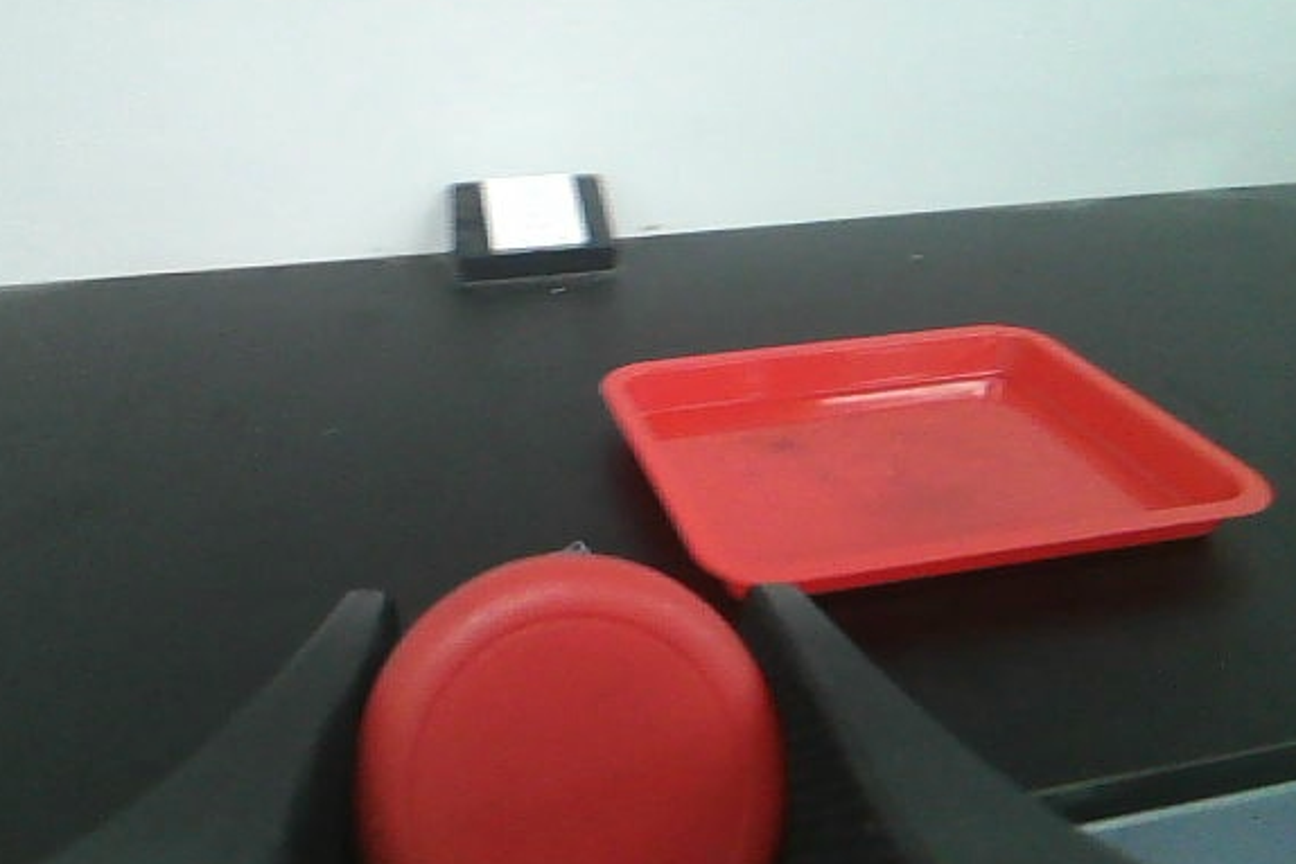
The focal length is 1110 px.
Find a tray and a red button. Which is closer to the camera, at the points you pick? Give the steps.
Tray: pixel (820, 468), depth ~ 69.7 cm
Red button: pixel (570, 761), depth ~ 9.9 cm
Compare the depths: 9.9 < 69.7
Closer to the camera: red button
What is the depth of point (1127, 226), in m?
1.12
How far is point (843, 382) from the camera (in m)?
0.79
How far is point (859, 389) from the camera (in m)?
0.79
